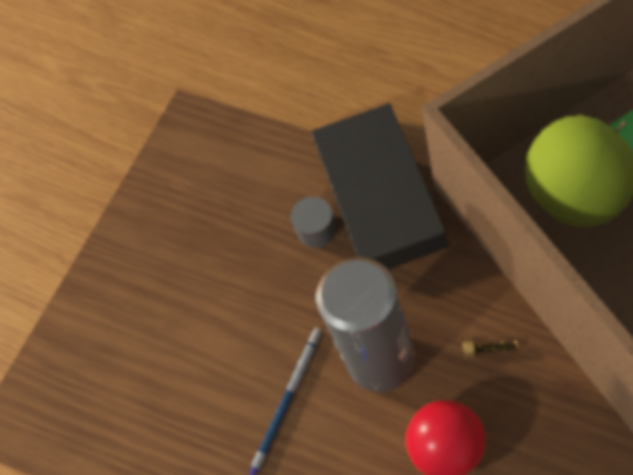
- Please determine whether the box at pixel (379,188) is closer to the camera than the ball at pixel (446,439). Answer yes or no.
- No.
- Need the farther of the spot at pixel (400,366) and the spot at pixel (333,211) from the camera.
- The spot at pixel (333,211).
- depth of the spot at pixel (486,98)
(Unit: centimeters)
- 75.1 centimetres.
